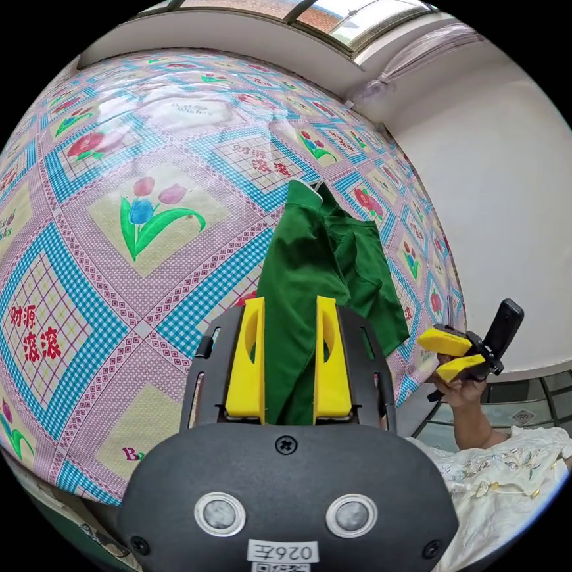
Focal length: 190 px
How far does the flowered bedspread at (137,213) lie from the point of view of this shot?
Roughly 0.232 meters.

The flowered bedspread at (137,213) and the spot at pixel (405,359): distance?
Roughly 0.740 meters.

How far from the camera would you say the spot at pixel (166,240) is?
Roughly 0.246 meters.

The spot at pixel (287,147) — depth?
Roughly 0.466 meters.

